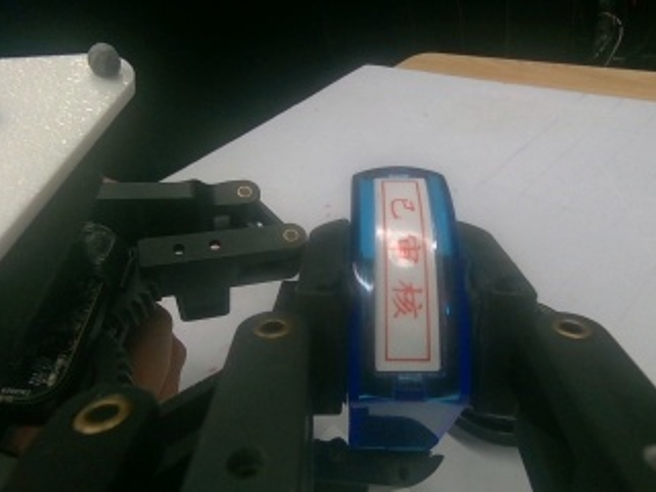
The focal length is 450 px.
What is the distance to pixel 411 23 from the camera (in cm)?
118.0

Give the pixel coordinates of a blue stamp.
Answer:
(402, 298)

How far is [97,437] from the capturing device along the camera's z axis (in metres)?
0.054

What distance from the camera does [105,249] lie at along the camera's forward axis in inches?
4.86

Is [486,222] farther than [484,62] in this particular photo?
No

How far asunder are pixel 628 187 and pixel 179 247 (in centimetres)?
26.6

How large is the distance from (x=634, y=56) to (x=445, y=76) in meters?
1.548

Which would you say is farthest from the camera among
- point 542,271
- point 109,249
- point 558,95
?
point 558,95

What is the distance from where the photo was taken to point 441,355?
78 mm

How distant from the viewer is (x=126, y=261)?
0.130 metres

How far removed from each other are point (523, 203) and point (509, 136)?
0.301 feet

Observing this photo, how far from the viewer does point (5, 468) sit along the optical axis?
0.315 feet

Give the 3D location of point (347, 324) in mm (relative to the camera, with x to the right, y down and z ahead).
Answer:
(4, 14, 80)

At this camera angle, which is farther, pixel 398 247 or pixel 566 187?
pixel 566 187

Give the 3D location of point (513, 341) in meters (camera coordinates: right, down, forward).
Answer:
(0.032, 0.016, 0.074)

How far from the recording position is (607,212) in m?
0.252

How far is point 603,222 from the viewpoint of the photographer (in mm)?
246

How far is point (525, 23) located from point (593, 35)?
45.0cm
